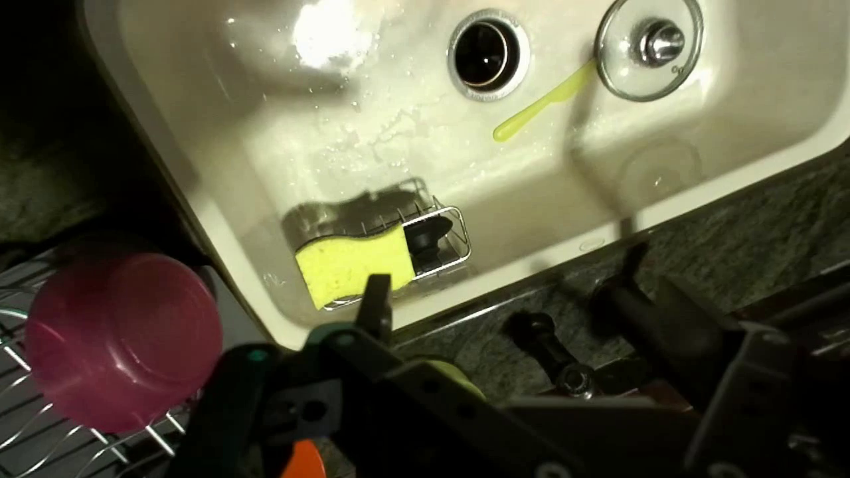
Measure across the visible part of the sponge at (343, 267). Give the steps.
Real size ≈ 11.3 cm
Edges: (303, 277), (408, 251)
Size in pixels = √((408 - 303)² + (277 - 251)²) = 108 px
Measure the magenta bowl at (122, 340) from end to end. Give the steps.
Real size ≈ 10.8 cm
Edges: (73, 263), (169, 408)
Size in pixels = √((169 - 73)² + (408 - 263)²) = 174 px
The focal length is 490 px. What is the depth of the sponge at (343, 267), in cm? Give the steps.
Depth = focal length · real size / size in pixels = 490 · 11.3 / 108 = 51.3 cm
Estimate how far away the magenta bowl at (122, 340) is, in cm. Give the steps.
Depth = focal length · real size / size in pixels = 490 · 10.8 / 174 = 30.4 cm
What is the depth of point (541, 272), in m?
0.540
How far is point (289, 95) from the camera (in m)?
0.594
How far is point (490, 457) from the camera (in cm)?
7.1
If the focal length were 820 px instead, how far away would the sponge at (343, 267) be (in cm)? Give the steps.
Depth = focal length · real size / size in pixels = 820 · 11.3 / 108 = 85.8 cm
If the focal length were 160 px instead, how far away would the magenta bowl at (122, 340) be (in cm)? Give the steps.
Depth = focal length · real size / size in pixels = 160 · 10.8 / 174 = 9.9 cm
